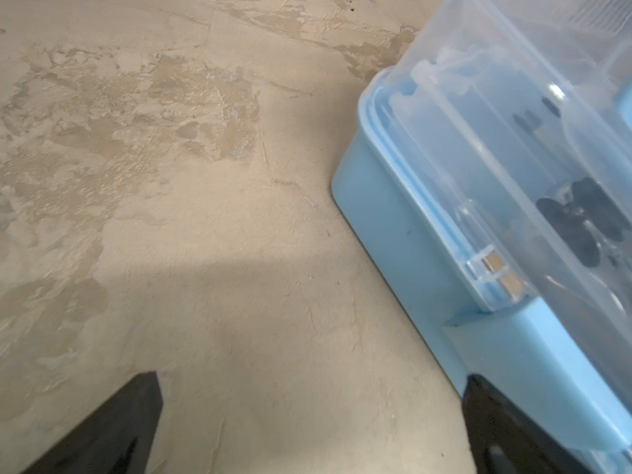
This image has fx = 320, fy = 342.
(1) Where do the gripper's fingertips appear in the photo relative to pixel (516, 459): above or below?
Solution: above
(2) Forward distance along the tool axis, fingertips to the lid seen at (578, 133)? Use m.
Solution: around 0.04 metres
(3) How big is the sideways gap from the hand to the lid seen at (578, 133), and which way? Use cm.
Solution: right by 9 centimetres
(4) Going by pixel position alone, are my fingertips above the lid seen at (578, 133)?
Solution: no
